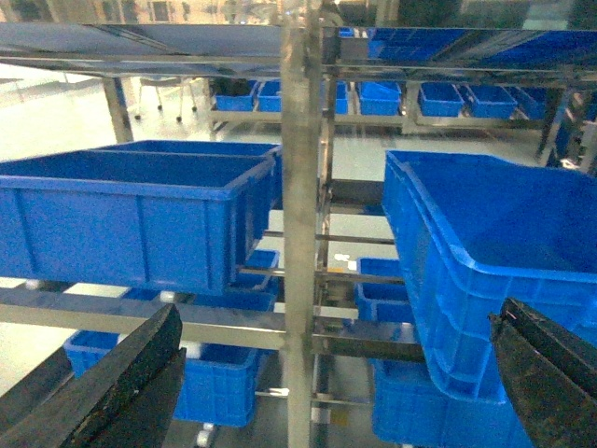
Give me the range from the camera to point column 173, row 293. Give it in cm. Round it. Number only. 60
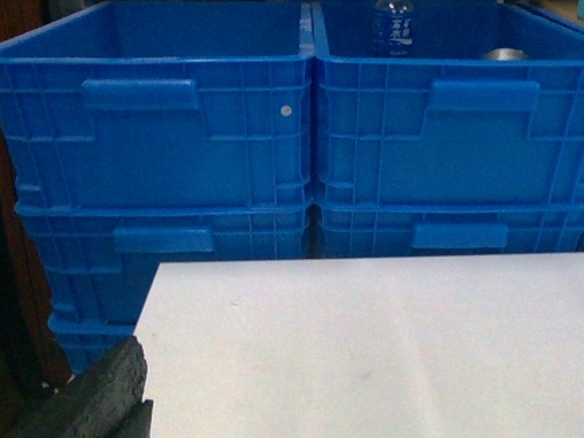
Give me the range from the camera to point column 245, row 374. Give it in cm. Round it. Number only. 44
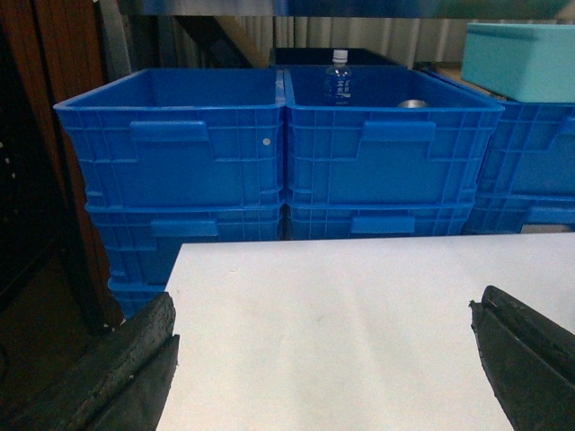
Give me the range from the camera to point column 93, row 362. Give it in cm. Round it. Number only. 8
